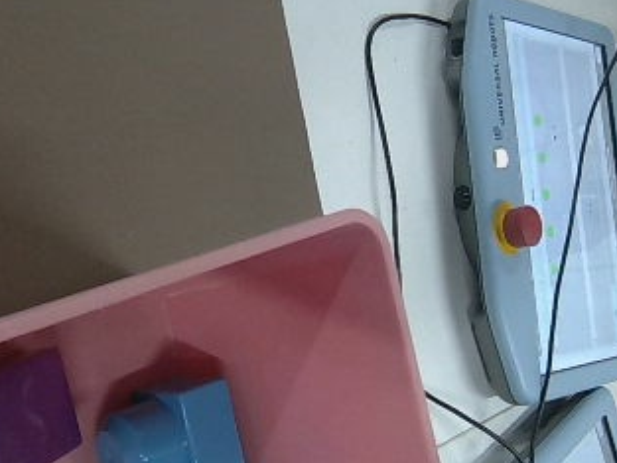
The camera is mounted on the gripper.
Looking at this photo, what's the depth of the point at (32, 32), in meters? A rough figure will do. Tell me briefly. The distance from the camera to the point at (32, 32) is 0.31 m.
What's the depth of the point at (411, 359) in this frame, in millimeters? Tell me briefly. The point at (411, 359) appears at a camera distance of 266 mm.
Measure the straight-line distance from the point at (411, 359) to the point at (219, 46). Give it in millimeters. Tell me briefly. Going straight from the point at (411, 359) to the point at (219, 46) covers 164 mm.
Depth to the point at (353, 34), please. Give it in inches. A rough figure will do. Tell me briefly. The point at (353, 34) is at a depth of 24 in.
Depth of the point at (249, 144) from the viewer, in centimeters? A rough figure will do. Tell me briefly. The depth of the point at (249, 144) is 37 cm.
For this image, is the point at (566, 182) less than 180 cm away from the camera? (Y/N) Y
